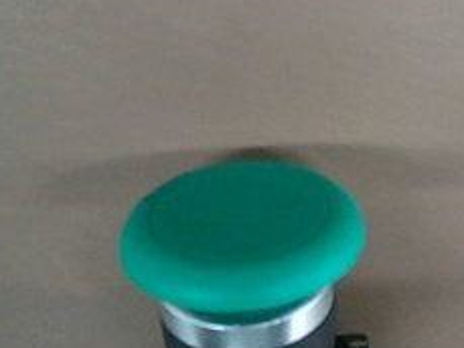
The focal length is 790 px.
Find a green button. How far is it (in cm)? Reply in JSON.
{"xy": [234, 241], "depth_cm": 12.2}
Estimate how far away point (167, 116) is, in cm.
14.2
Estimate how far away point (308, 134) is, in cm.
14.5
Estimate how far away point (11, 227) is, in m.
0.151
